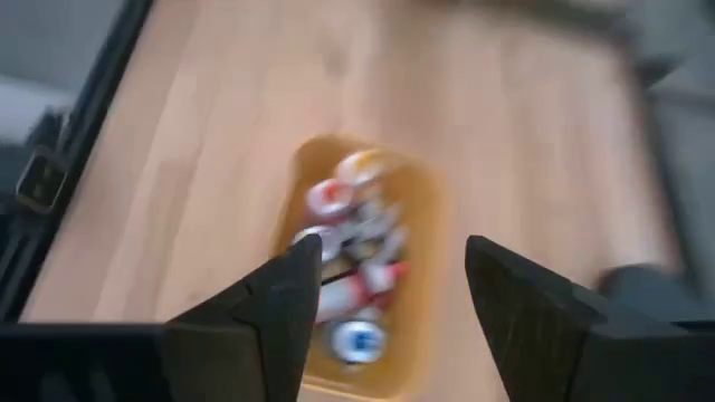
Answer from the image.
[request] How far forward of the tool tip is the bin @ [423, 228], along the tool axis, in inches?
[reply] 8.8 inches more.
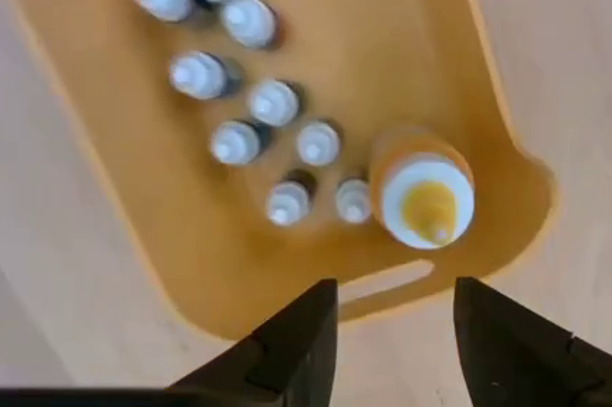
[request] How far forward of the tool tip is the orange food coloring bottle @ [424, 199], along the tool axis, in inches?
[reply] 1.3 inches more.
